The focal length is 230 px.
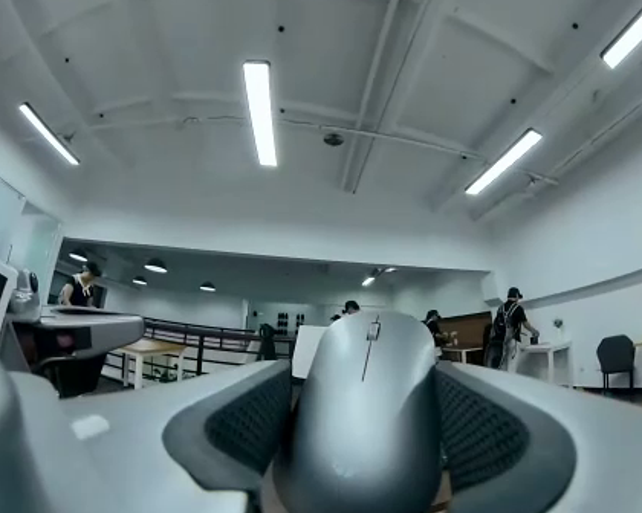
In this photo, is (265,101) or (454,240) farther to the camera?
(454,240)

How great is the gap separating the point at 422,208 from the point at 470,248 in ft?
4.15

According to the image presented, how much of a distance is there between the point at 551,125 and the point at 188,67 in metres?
4.58

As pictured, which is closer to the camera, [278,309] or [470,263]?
[470,263]

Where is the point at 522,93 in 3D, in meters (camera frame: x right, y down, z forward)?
(2.286, -1.951, 1.715)

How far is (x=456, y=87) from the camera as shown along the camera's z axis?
1.97 m

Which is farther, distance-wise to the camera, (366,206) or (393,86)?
(366,206)

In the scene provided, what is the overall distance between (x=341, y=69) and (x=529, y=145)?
223.6 centimetres

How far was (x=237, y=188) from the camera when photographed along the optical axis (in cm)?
386.3

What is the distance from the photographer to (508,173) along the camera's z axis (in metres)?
2.83

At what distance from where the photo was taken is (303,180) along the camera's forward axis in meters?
4.01

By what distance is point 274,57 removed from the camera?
2.05 metres

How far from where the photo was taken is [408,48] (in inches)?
61.52

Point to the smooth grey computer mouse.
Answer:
(363, 422)

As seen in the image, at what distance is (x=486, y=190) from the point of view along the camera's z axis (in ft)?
11.17

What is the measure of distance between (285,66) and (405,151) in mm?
2021

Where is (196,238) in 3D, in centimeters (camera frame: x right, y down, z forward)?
(-199.9, -26.8, 357.0)

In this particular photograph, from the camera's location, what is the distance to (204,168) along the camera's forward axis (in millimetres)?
3914
